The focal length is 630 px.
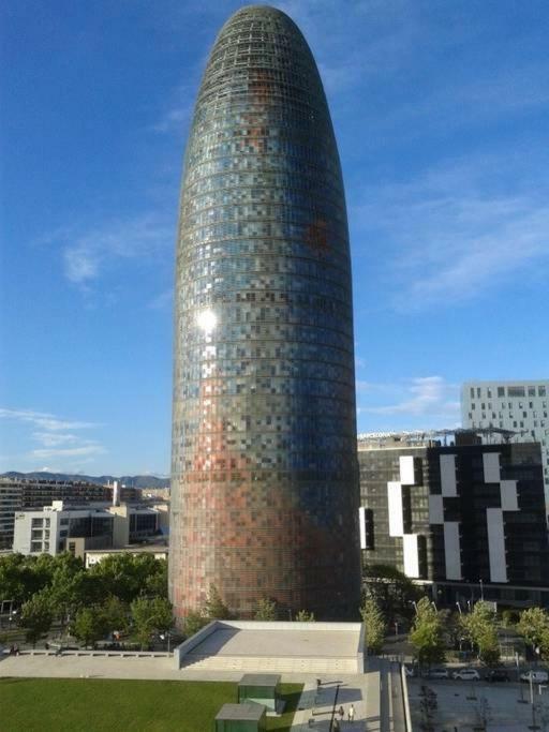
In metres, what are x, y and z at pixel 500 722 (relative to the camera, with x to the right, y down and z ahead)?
(23.19, 36.69, 65.19)

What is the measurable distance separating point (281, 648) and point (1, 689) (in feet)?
86.6

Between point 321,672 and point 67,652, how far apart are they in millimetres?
29097

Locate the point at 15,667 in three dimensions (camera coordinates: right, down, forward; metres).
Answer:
(-25.81, 30.04, 63.25)

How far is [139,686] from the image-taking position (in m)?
55.5

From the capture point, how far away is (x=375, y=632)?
78250 millimetres

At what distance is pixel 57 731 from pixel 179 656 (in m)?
15.7

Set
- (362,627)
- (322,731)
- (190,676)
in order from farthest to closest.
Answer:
(362,627), (190,676), (322,731)

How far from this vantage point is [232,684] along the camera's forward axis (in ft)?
182

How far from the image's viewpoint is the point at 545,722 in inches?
2525

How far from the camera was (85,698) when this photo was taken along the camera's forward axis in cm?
5312

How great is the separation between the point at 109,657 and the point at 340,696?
2671 cm

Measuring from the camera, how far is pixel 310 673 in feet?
191

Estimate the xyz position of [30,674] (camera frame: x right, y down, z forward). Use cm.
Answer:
(-2322, 2940, 6041)

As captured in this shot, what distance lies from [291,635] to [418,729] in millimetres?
16231

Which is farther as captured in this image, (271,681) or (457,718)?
(457,718)

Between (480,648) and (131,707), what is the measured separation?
157ft

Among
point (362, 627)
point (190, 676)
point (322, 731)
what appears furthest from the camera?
point (362, 627)

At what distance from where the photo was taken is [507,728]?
63.6 metres

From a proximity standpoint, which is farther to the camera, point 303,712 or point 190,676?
point 190,676

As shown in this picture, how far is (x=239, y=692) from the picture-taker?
162ft

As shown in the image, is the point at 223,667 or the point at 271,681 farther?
the point at 223,667

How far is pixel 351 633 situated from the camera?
7119 centimetres
